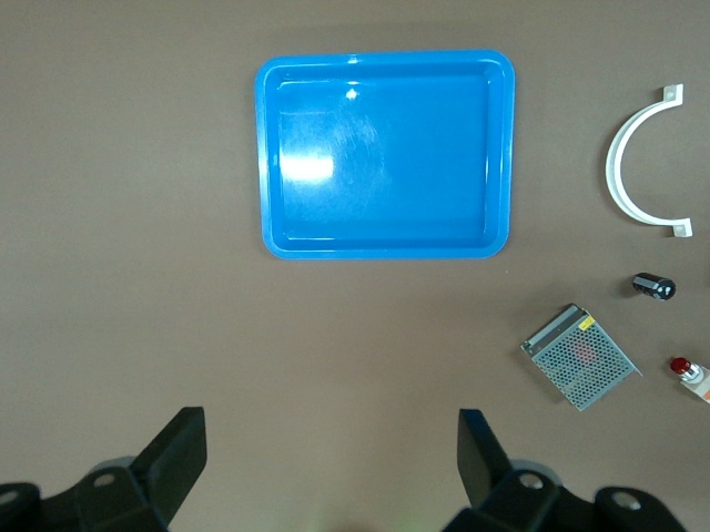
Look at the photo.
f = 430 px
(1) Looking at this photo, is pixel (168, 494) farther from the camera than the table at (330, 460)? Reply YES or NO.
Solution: NO
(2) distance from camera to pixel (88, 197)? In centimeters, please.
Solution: approximately 61.8 cm
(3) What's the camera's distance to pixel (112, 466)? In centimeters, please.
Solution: approximately 11.0 cm
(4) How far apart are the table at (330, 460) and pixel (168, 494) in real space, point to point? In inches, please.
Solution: approximately 23.8 in
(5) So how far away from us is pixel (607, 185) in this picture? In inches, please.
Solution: approximately 23.0 in
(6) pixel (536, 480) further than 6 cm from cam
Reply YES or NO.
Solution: YES
